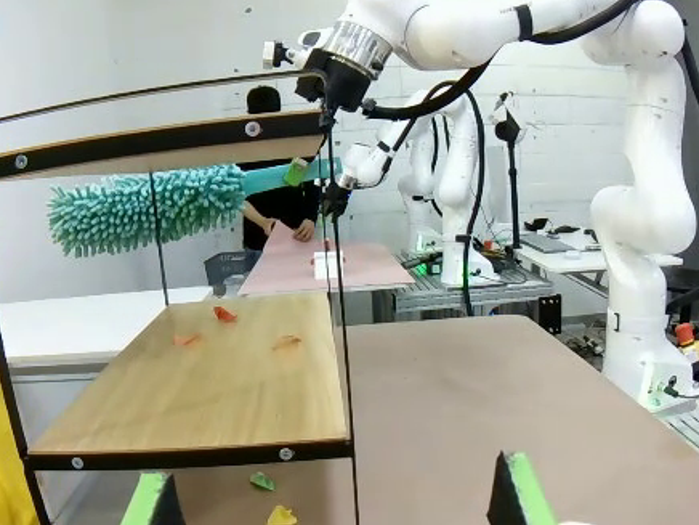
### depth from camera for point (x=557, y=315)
6.8 feet

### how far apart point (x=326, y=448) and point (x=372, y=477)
0.9 feet

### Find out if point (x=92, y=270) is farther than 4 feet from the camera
Yes

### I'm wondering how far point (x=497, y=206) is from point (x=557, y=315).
3.7 feet

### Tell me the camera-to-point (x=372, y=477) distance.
1.8 feet

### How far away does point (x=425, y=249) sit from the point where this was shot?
8.3 feet

